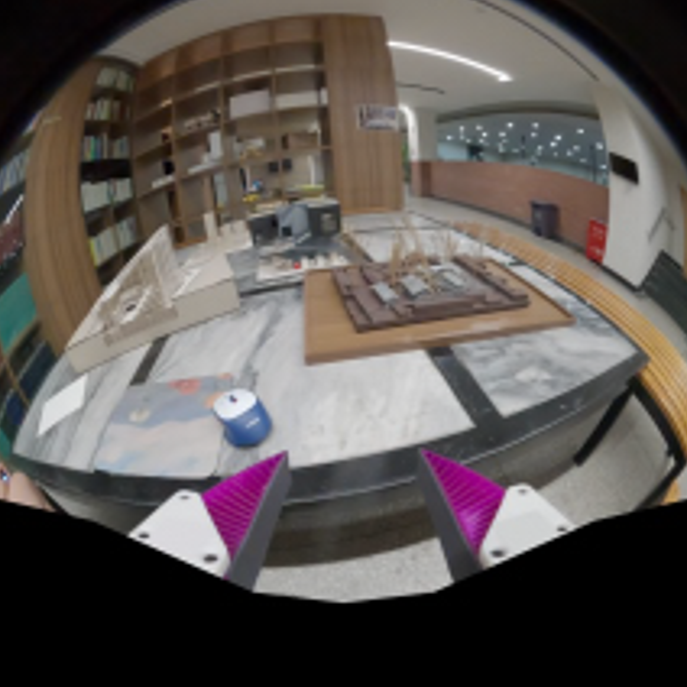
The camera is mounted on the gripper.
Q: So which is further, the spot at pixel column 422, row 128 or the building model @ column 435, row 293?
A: the spot at pixel column 422, row 128
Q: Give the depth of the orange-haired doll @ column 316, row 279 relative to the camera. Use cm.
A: not in frame
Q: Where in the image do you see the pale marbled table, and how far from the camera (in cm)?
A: column 371, row 400, 39.8 centimetres
